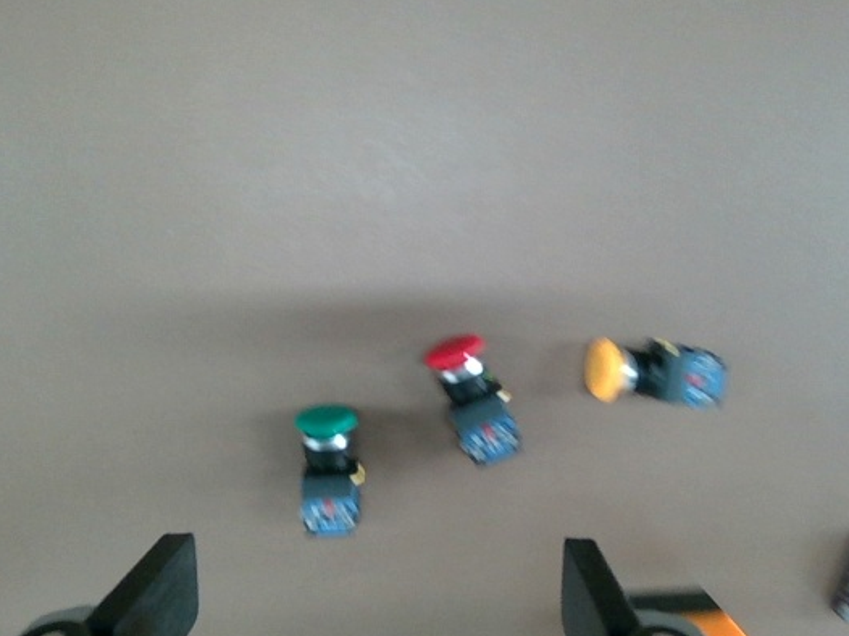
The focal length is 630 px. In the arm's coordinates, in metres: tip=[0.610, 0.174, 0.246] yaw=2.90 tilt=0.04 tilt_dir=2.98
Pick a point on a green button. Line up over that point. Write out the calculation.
Green button: pixel (320, 422)
Where the gripper would land: (390, 375)
Error right in the image ≈ -0.043 m
Error up in the image ≈ -0.024 m
Image right, in the arm's axes = (cos(yaw), sin(yaw)) = (cos(2.90), sin(2.90)) = (-0.971, 0.239)
Image up, in the arm's axes = (-sin(yaw), cos(yaw)) = (-0.239, -0.971)
Move = error right × image right + error up × image up = -0.043 × (-0.971, 0.239) + (-0.024) × (-0.239, -0.971) = (0.047, 0.013) m
New position = tip + move = (0.610, 0.174) + (0.047, 0.013) = (0.657, 0.187) m
Length of the move = √(0.047² + 0.013²) = 0.049 m
Lined up to begin with (within 0.02 m)? 0.049 ≥ 0.02, so no
